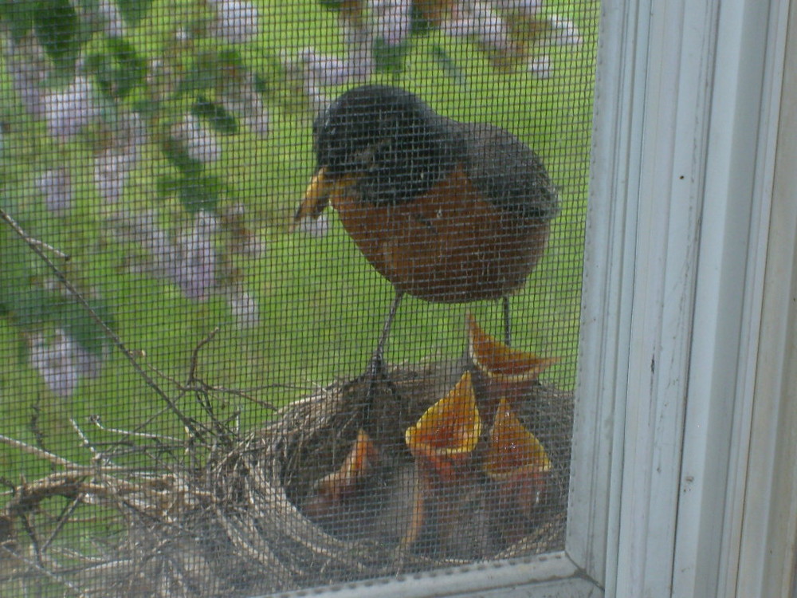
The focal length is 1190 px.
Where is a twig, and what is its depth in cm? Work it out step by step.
Pixel: (132, 433)
Edges: (88, 420), (181, 442)
Apparent size = √((181 − 88)² + (442 − 420)²) = 96 px
Physical size ≈ 3.8 cm
Depth = focal length × physical size ÷ apparent size = 1190 × 3.8 ÷ 96 = 47.1 cm
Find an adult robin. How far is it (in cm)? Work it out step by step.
Pixel: (429, 198)
Edges: (315, 123), (532, 267)
Apparent size = √((532 − 315)² + (267 − 123)²) = 260 px
Physical size ≈ 10.7 cm
Depth = focal length × physical size ÷ apparent size = 1190 × 10.7 ÷ 260 = 49.0 cm
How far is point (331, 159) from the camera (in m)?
0.467
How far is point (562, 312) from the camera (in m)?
0.507
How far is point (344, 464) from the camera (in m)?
0.518
